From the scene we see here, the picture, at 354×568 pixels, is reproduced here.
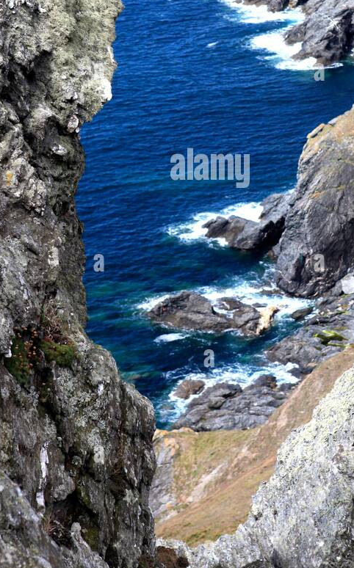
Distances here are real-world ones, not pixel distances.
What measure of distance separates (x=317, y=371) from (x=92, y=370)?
46.7 meters

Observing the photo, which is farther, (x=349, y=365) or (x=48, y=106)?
(x=349, y=365)

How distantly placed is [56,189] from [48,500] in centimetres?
934

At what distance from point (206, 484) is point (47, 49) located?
4417 centimetres

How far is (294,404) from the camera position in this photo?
6885 centimetres

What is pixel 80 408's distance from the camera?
2597 cm

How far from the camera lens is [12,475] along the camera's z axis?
22254 millimetres

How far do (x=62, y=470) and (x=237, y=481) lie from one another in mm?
40948

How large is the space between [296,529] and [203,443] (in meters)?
38.3

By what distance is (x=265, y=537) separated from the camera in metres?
36.4

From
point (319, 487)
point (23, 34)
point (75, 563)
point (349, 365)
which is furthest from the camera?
point (349, 365)

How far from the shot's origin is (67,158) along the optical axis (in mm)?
29574

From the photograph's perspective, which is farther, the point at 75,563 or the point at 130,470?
the point at 130,470

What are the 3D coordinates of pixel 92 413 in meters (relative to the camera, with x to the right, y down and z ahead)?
(-2.15, 3.30, 26.19)

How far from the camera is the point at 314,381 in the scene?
70188mm

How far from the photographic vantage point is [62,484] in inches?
968

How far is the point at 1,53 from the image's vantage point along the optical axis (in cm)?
2719

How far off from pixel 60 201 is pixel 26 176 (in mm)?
3175

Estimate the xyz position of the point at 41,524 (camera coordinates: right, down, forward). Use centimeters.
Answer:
(-280, 497, 2142)

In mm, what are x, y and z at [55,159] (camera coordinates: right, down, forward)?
(-3550, -3633, 29247)

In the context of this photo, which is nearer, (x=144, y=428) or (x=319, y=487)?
(x=144, y=428)

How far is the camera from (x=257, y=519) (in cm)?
3788

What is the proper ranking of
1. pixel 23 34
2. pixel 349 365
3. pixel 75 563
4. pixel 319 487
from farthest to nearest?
pixel 349 365, pixel 319 487, pixel 23 34, pixel 75 563
